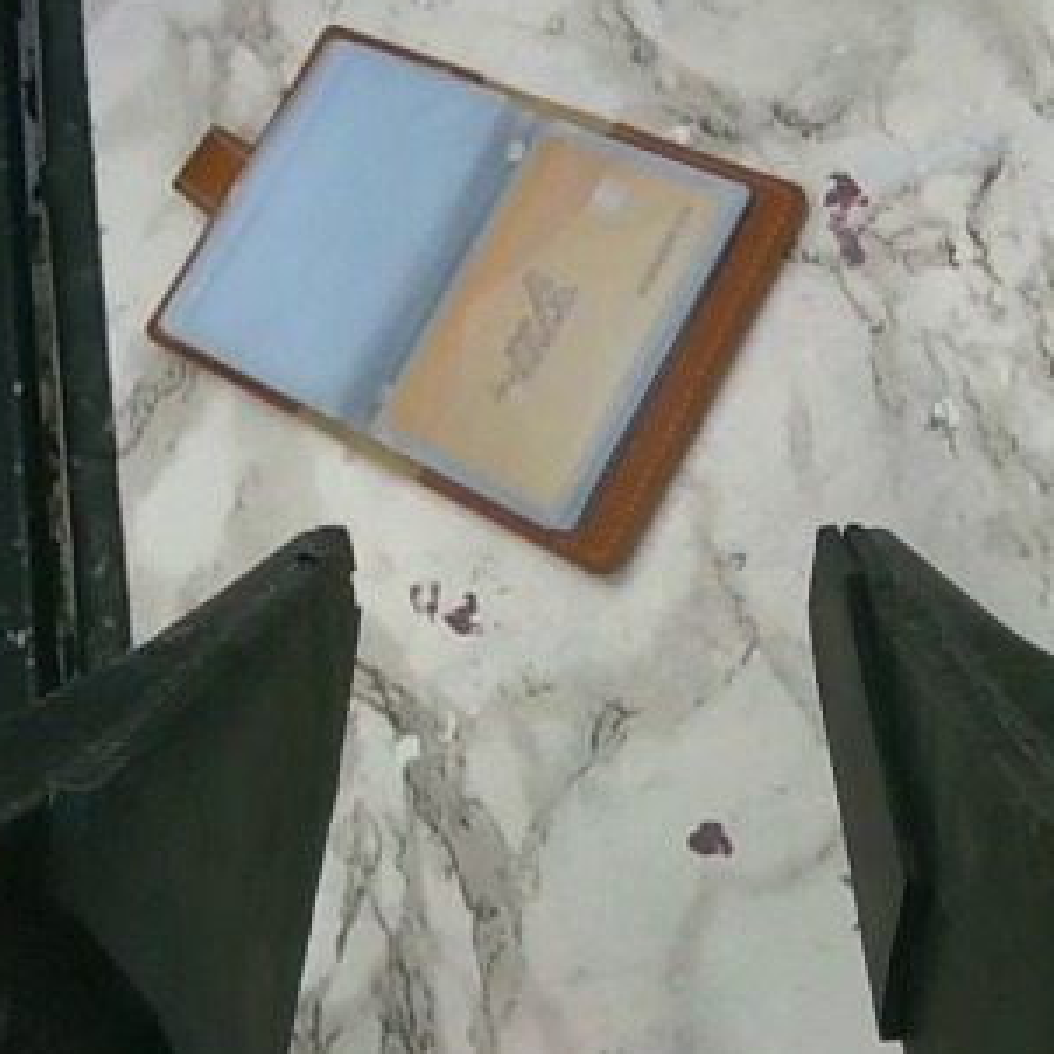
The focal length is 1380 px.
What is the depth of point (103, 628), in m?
0.36
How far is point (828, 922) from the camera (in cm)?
28.1
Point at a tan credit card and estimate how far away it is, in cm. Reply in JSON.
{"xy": [537, 358], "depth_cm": 33.2}
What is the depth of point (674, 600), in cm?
31.3
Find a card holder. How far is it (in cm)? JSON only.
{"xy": [505, 288], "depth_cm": 34.2}
